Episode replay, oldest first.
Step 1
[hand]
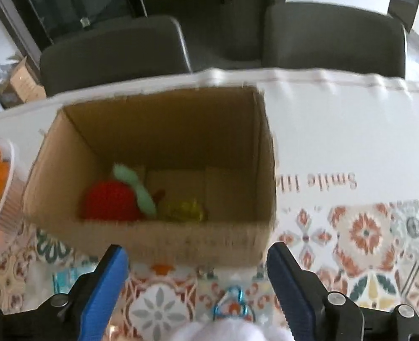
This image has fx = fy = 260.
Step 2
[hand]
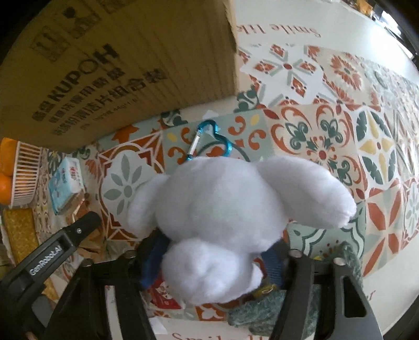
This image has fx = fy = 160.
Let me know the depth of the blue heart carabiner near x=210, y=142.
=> The image puts the blue heart carabiner near x=210, y=142 at a depth of 13.3 cm.
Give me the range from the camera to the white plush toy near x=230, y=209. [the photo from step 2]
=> In camera coordinates, the white plush toy near x=230, y=209 has a depth of 7.5 cm.
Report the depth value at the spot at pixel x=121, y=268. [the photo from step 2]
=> The distance between the lens and the spot at pixel x=121, y=268 is 6.4 cm.
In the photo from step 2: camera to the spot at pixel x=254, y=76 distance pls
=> Measured from the camera, the spot at pixel x=254, y=76 is 13.0 cm away.
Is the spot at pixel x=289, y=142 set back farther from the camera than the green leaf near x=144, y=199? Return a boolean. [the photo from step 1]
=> true
